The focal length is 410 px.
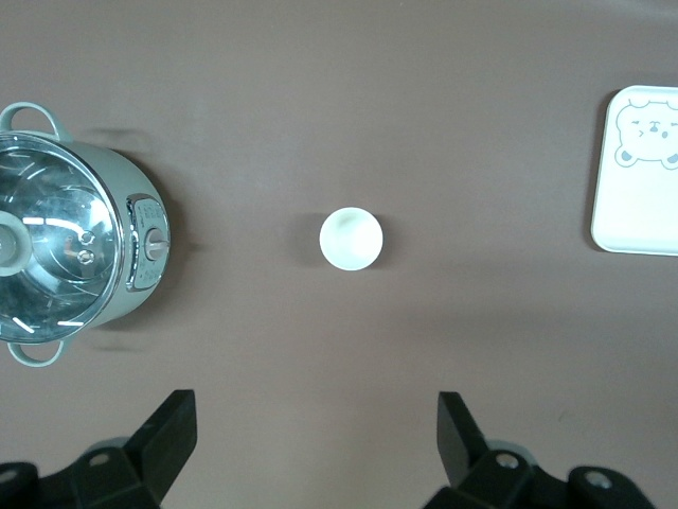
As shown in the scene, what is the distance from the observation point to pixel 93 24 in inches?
22.19

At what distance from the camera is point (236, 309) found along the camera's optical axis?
60.4 centimetres

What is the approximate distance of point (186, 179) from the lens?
0.584 m

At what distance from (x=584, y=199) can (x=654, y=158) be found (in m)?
0.104

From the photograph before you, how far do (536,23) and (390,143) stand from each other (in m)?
0.248

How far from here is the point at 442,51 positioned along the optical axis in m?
0.551

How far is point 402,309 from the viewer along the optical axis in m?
0.595

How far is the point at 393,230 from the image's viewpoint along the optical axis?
58.3cm

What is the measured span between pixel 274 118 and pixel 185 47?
0.156 meters

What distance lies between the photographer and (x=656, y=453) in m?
0.607

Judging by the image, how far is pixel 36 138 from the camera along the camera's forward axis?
0.443 meters

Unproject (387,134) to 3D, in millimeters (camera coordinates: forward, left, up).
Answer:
(567, -62, 173)

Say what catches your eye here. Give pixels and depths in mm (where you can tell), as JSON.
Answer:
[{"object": "grey-green lidded pot", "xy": [74, 249]}, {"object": "white bear tray", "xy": [639, 213], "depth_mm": 560}]

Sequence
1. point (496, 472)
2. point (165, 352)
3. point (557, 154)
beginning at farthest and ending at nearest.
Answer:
point (165, 352) → point (557, 154) → point (496, 472)

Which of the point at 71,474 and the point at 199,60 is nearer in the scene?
the point at 71,474

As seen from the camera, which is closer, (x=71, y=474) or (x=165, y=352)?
(x=71, y=474)

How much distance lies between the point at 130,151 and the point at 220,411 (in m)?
0.407

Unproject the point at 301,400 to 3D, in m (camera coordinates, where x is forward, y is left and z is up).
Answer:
(0.618, 0.062, -0.212)
